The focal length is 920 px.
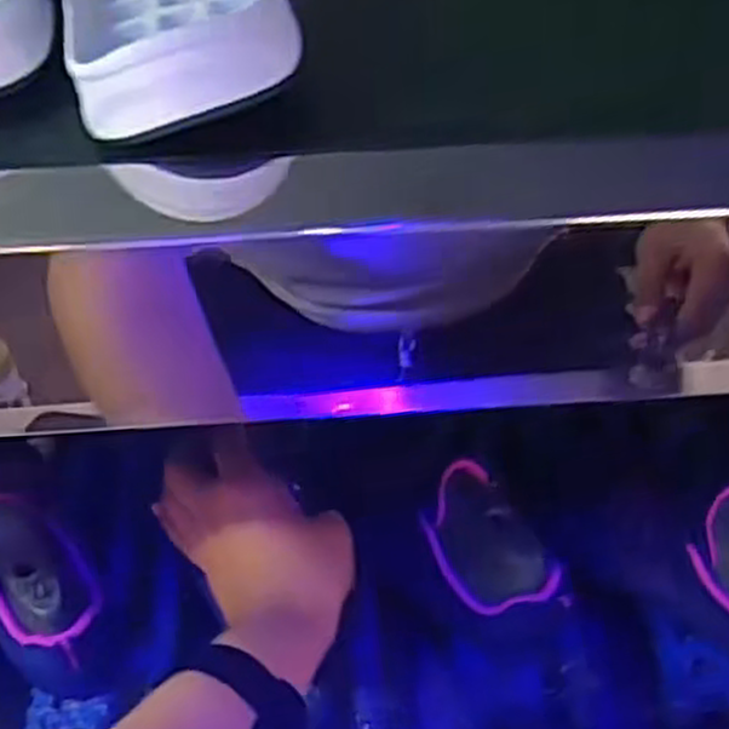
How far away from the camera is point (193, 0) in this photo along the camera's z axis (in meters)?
0.39

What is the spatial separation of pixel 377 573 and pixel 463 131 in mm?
398

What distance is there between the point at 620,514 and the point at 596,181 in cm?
25.3

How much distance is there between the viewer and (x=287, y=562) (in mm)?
469

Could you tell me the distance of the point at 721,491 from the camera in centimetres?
56.8

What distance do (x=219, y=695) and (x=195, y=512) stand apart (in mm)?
135

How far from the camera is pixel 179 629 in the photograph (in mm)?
634

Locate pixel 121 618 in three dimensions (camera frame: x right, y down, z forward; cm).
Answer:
(-17.3, 18.5, 64.7)

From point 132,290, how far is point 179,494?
0.12 m

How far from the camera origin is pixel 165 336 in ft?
1.80

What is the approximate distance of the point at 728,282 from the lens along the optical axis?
0.67 meters

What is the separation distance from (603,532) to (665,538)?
2.20 inches

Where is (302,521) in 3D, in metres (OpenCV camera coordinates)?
(-0.033, 0.088, 0.495)

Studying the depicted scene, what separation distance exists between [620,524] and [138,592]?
348 mm

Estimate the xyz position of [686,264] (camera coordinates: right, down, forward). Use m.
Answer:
(0.235, -0.066, 0.684)

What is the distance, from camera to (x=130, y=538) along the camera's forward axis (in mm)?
691

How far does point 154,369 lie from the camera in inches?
21.51

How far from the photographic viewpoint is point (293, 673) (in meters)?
0.43
